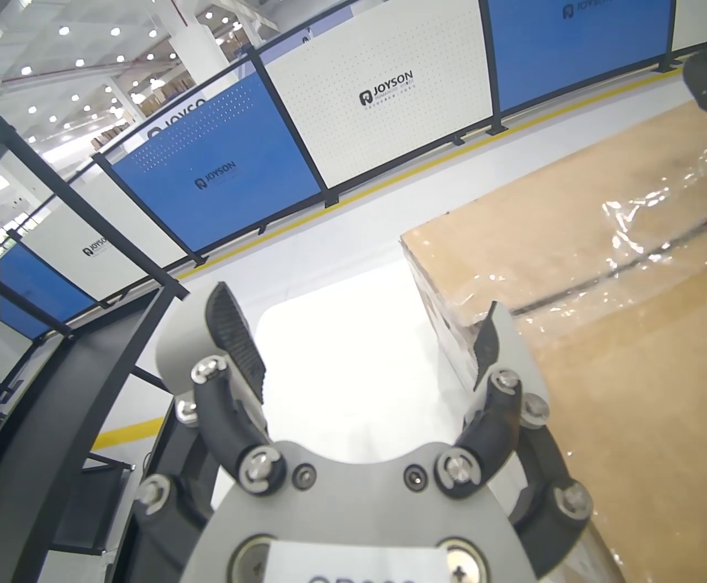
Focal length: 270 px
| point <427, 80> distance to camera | 1.87 metres |
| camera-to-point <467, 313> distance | 0.15 metres |
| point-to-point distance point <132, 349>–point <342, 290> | 0.36 metres |
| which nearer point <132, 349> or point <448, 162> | point <132, 349> |
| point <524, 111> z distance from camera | 2.09 metres |
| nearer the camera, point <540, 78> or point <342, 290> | point <342, 290> |
